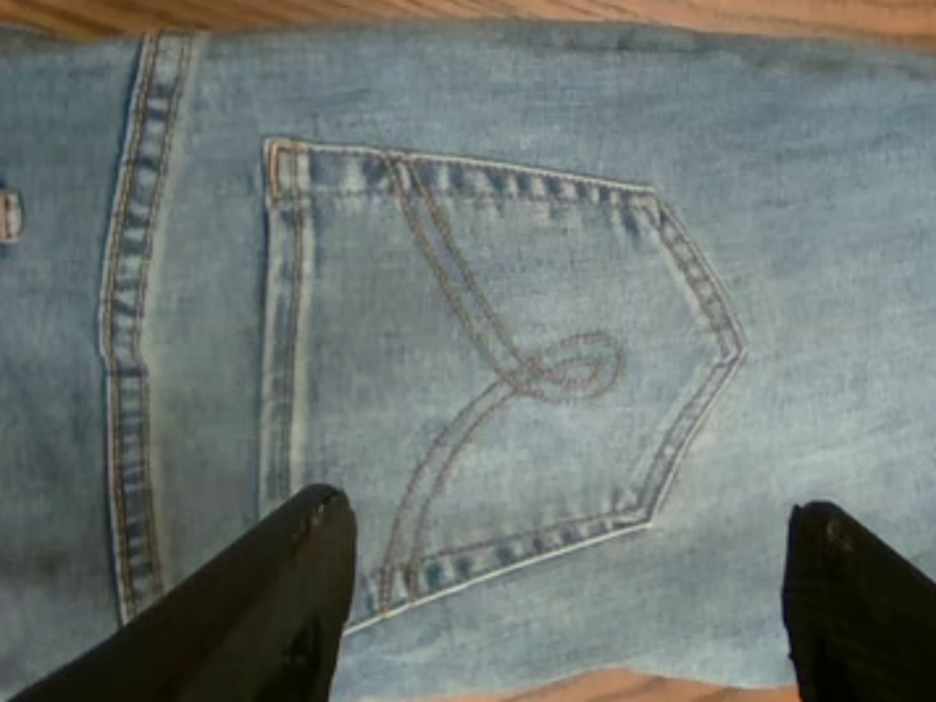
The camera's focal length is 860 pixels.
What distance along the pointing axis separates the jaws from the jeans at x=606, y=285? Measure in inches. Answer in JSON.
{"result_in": 6.7}
